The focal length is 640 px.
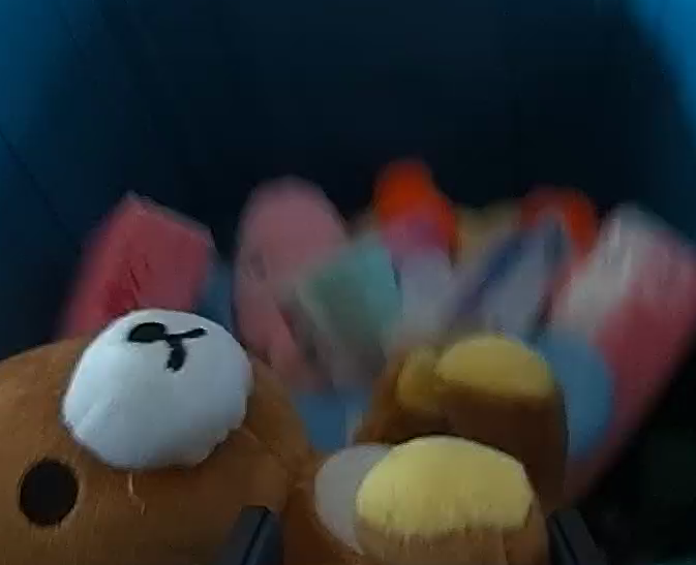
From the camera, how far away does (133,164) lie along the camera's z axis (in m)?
0.384

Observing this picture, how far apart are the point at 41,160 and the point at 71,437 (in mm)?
230

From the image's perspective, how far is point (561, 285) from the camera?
23.9cm

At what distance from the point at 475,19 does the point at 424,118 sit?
0.080 m

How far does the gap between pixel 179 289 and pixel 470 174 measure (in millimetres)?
257

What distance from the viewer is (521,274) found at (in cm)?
24.5

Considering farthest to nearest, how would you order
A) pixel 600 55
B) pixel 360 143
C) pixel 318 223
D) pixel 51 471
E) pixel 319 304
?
pixel 360 143 > pixel 600 55 > pixel 318 223 > pixel 319 304 > pixel 51 471

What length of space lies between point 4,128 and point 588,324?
0.282 meters

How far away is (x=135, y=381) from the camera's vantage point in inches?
4.95

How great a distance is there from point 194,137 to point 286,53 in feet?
0.294

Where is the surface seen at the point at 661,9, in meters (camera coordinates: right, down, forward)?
(0.170, -0.160, 0.307)

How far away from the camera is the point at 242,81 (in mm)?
411

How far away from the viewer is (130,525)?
119 millimetres

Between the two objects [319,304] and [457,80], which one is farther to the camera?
[457,80]

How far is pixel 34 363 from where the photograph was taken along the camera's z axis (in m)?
0.143

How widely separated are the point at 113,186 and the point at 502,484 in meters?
0.328

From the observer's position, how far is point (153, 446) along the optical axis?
4.91 inches

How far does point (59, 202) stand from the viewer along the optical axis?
0.320 m

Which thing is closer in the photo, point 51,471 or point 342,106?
point 51,471

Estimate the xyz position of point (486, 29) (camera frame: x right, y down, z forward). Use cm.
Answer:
(8.4, -16.3, 37.8)

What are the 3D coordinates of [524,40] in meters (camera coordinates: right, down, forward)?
(0.109, -0.158, 0.380)

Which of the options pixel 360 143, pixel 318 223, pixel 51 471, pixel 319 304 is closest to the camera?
pixel 51 471
